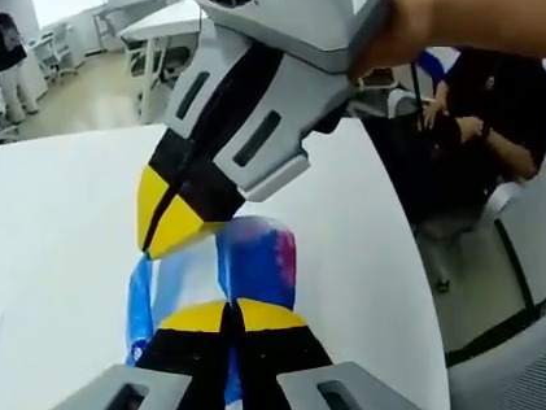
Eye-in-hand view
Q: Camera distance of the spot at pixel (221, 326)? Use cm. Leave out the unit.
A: 9.0
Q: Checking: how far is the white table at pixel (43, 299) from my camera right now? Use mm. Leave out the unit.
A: 250
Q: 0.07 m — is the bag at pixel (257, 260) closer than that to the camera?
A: no
